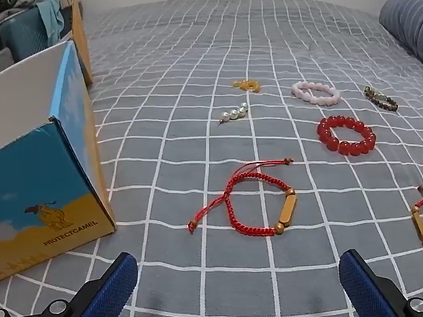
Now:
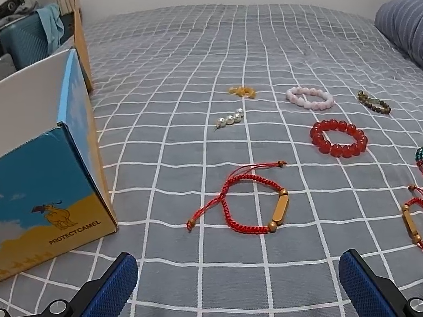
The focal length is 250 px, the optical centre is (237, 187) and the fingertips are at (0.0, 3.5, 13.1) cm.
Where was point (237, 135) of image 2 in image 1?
[241, 131]
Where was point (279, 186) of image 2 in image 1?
[286, 185]
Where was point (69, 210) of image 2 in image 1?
[63, 210]
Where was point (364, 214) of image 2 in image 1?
[373, 215]
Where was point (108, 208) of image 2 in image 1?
[105, 207]
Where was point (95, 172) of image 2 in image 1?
[91, 169]
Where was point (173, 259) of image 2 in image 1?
[174, 263]
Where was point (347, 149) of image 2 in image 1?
[355, 147]
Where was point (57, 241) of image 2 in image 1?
[52, 242]
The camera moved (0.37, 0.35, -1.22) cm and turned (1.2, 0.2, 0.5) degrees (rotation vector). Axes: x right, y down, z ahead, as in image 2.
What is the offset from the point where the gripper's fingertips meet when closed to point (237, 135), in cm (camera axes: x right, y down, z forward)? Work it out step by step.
Same point in image 1: (241, 131)
Lens distortion: small
Corrected for the turn = (241, 131) rotated by (-1.2, -0.2, -0.5) degrees = (240, 136)
Shift in x = 240 − 237 = 3 px, too small to triangulate
Estimated depth ≈ 29.0 cm
Right of the camera = (x − centre x) × depth ÷ focal length = (237 − 237) × 29.0 ÷ 250 = 0.0 cm
Down from the camera = (y − centre y) × depth ÷ focal length = (135 − 187) × 29.0 ÷ 250 = -6.0 cm
Offset = (right, down, depth) − fingertips = (0.0, -6.0, 29.0) − (0.0, 3.5, 13.1) = (0.0, -9.5, 15.9) cm
If I closed now, would that point be between the fingertips? no
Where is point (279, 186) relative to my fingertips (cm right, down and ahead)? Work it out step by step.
Same point in image 1: (286, 185)
Lens distortion: small
Corrected for the turn = (286, 185) rotated by (-1.2, -0.2, -0.5) degrees = (285, 190)
Shift in x = 285 − 279 = 6 px, too small to triangulate
Estimated depth ≈ 23.2 cm
Right of the camera = (x − centre x) × depth ÷ focal length = (279 − 237) × 23.2 ÷ 250 = 3.9 cm
Down from the camera = (y − centre y) × depth ÷ focal length = (186 − 187) × 23.2 ÷ 250 = -0.1 cm
Offset = (right, down, depth) − fingertips = (3.9, -0.1, 23.2) − (0.0, 3.5, 13.1) = (3.9, -3.6, 10.1) cm
If I closed now, would that point be between the fingertips? no
